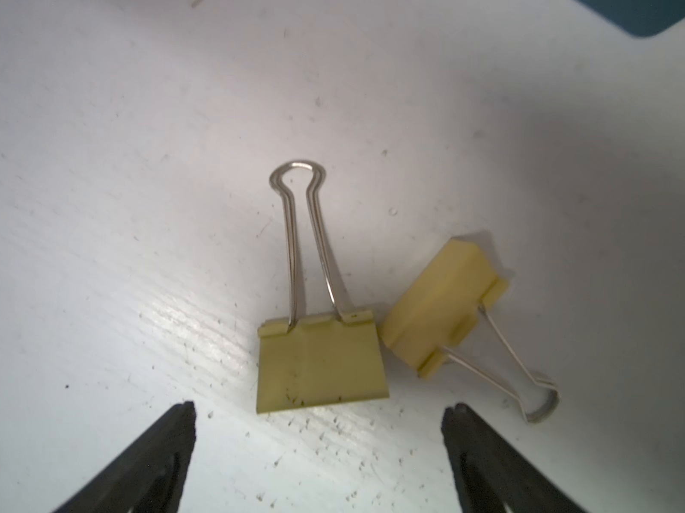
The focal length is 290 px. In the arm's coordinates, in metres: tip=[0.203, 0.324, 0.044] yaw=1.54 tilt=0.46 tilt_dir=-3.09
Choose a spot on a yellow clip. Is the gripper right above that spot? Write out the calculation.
Yellow clip: at (320, 355)
Going straight down, the gripper lands at: (320, 398)
Offset right in the picture: about 0.001 m
Offset up in the picture: about 0.012 m
Picture right, in the arm's axes = (cos(yaw), sin(yaw)) = (cos(1.54), sin(1.54)) = (0.031, 1.000)
Picture up, in the arm's axes = (-sin(yaw), cos(yaw)) = (-1.000, 0.031)
Move = offset right * picture right + offset up * picture up = 0.001 * (0.031, 1.000) + 0.012 * (-1.000, 0.031) = (-0.012, 0.001) m
Target = tip + move = (0.203, 0.324) + (-0.012, 0.001) = (0.191, 0.325) m
Length of the move = sqrt((-0.012)^2 + 0.001^2) = 0.012 m
Lined up (within 0.02 m)? 0.012 < 0.02, so yes
